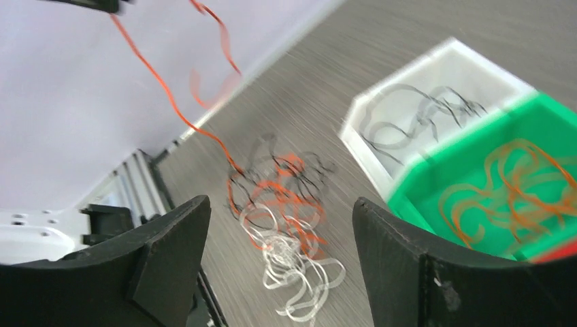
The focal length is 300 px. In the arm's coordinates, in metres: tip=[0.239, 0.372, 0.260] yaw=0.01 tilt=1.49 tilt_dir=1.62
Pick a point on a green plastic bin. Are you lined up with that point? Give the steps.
Green plastic bin: pixel (539, 122)
Where the gripper would land if lowered vertically: (368, 295)
Gap right in the image ≈ 0.202 m
Gap up in the image ≈ 0.130 m
Image right, in the arm's axes = (cos(yaw), sin(yaw)) = (cos(0.01), sin(0.01)) = (1.000, 0.010)
Image up, in the arm's axes = (-sin(yaw), cos(yaw)) = (-0.010, 1.000)
Move = gap right * image right + gap up * image up = 0.202 * (1.000, 0.010) + 0.130 * (-0.010, 1.000) = (0.201, 0.132) m
Target = tip + move = (0.239, 0.372) + (0.201, 0.132) = (0.440, 0.504) m
Length of the move = sqrt(0.201^2 + 0.132^2) = 0.240 m
Lined up (within 0.02 m)? 0.240 >= 0.02, so no
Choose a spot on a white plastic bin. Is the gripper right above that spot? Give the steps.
White plastic bin: pixel (451, 68)
Where the gripper would land if lowered vertically: (368, 295)
Gap right in the image ≈ 0.158 m
Gap up in the image ≈ 0.248 m
Image right, in the arm's axes = (cos(yaw), sin(yaw)) = (cos(0.01), sin(0.01)) = (1.000, 0.010)
Image up, in the arm's axes = (-sin(yaw), cos(yaw)) = (-0.010, 1.000)
Move = gap right * image right + gap up * image up = 0.158 * (1.000, 0.010) + 0.248 * (-0.010, 1.000) = (0.156, 0.250) m
Target = tip + move = (0.239, 0.372) + (0.156, 0.250) = (0.395, 0.622) m
Length of the move = sqrt(0.156^2 + 0.250^2) = 0.295 m
Lined up (within 0.02 m)? 0.295 >= 0.02, so no
